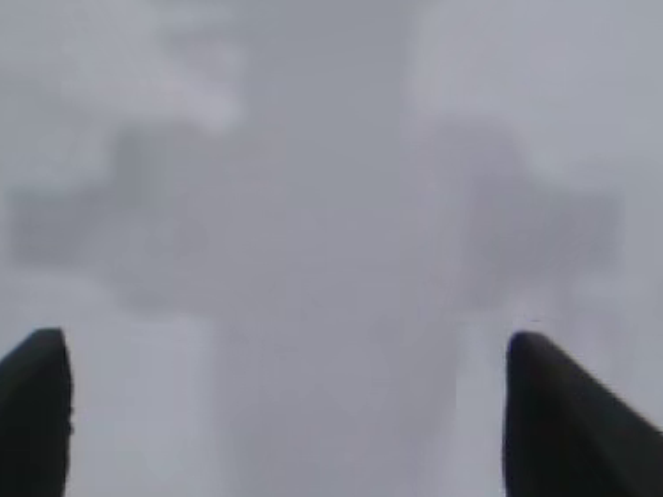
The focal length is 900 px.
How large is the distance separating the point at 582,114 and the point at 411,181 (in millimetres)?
50

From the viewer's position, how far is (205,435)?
27.1 cm

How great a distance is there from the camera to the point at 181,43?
240 mm

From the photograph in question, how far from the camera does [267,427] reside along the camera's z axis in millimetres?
270

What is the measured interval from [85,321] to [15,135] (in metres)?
0.056

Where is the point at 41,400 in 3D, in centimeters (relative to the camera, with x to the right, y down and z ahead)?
(-3.4, 1.8, 10.6)

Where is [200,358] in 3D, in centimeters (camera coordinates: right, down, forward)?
(-3.8, 3.1, 26.4)

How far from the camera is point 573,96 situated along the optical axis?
248mm

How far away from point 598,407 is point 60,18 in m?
0.186

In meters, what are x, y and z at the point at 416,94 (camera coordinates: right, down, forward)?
(0.023, -0.042, 0.245)

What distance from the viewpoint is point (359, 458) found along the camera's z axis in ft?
0.897

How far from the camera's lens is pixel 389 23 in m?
0.240

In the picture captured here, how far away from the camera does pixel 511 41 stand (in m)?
0.243

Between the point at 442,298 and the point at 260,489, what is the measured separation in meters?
0.078

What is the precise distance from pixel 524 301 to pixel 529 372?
154 mm

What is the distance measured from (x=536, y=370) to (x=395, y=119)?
14.4 cm

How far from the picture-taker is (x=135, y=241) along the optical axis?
0.835 ft

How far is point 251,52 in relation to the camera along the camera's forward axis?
24.1 centimetres
